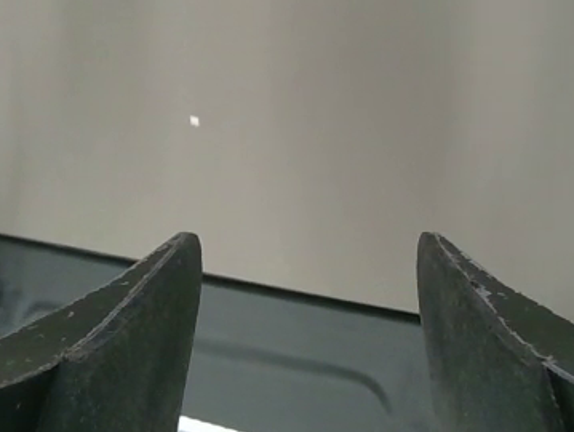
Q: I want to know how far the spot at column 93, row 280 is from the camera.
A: 21.3 inches
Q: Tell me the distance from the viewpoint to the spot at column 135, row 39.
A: 18.9 inches
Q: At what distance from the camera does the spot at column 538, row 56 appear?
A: 14.5 inches
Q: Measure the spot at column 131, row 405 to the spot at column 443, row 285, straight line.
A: 2.3 inches
